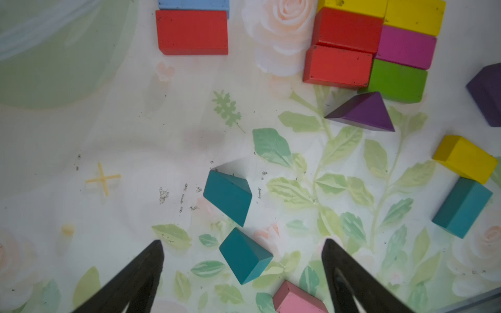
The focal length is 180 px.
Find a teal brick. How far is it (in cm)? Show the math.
Pixel: (245, 256)
Edge pixels: (222, 242), (261, 273)
Apparent size = sqrt((261 - 222)^2 + (273 - 242)^2) = 50 px
Real size: about 5.1 cm
Depth = focal length * real size / apparent size = 180 * 5.1 / 50 = 18.4 cm
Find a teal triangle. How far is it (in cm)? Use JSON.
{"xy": [227, 196], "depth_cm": 16.5}
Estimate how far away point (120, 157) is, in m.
0.174
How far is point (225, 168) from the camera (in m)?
0.185
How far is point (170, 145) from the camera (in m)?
0.177
